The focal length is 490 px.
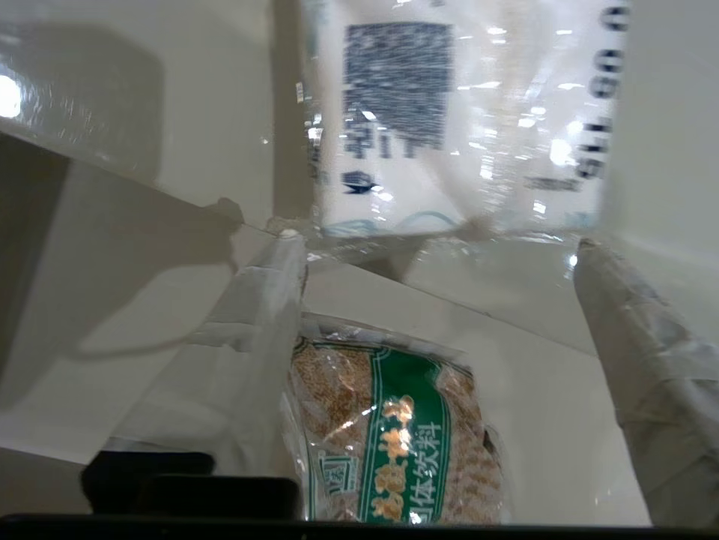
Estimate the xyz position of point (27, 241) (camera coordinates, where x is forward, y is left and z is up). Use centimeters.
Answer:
(38.2, 24.7, 2.1)

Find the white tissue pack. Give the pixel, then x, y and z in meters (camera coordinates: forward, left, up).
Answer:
[463,127], at (0.149, -0.033, 0.044)

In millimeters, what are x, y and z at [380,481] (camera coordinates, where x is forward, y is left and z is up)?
(380, -18, -167)

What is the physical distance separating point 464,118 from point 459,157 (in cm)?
1.2

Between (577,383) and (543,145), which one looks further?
(577,383)

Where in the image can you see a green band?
(390, 442)

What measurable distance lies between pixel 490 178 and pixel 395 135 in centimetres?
3.4

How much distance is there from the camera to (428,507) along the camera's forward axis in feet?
1.252

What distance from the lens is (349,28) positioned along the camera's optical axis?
0.144 meters

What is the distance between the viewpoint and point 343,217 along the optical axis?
154 millimetres

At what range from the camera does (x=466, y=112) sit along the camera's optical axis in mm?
148

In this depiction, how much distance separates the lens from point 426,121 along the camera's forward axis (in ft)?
0.486

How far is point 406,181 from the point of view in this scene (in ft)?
0.502

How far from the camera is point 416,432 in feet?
1.253

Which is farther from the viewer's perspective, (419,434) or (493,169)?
(419,434)

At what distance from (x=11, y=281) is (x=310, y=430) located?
25.4 cm

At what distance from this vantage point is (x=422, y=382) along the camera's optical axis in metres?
0.395

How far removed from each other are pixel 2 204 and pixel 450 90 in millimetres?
367
